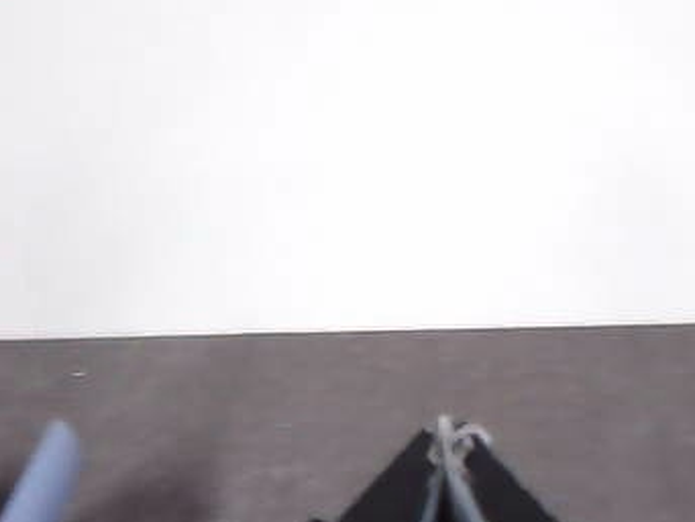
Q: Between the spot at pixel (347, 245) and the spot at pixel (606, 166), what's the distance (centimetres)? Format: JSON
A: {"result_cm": 25.0}
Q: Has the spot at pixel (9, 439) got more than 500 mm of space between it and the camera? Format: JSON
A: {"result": true}
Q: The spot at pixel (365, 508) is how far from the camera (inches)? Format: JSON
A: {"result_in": 4.0}
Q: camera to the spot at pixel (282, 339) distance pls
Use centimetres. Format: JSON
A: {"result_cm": 91.3}
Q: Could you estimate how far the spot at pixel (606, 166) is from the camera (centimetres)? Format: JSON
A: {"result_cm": 80.2}
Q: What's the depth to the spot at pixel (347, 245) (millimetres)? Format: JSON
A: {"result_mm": 866}
